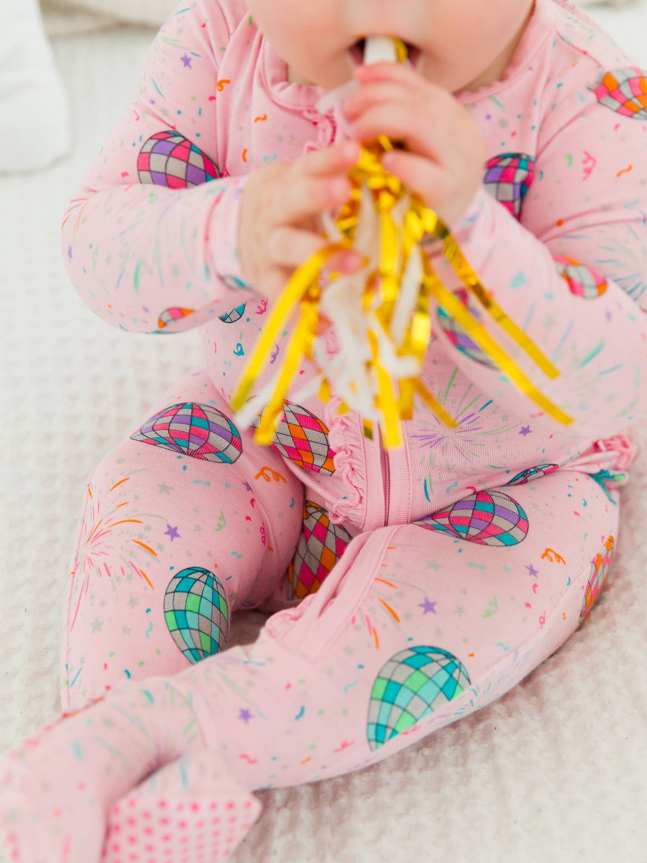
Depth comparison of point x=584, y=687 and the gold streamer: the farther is point x=584, y=687.
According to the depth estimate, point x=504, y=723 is 688 mm from the camera.
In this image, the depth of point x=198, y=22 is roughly 715 mm.
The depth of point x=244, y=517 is 738 mm.
